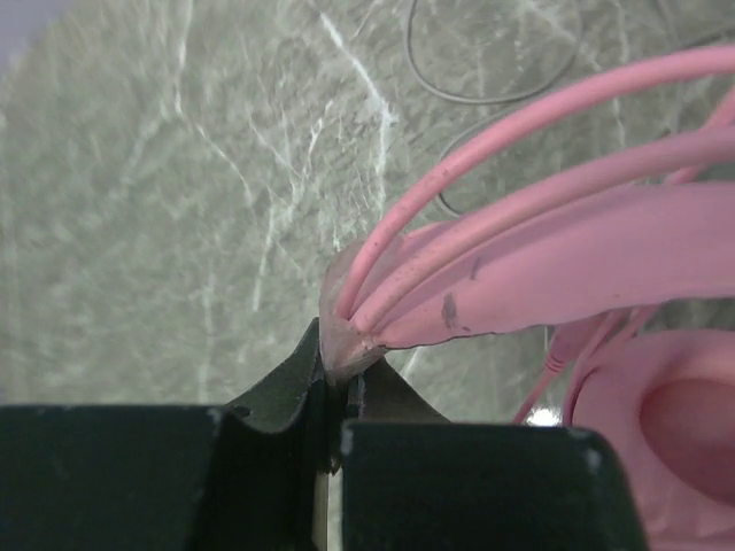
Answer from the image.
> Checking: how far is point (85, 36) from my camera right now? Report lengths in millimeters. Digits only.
403
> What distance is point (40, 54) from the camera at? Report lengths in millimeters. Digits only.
421
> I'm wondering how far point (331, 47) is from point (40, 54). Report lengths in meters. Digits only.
0.299
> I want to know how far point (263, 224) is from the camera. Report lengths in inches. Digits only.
13.7
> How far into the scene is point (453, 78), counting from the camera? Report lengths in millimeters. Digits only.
302
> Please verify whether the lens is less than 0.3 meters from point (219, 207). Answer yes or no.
no
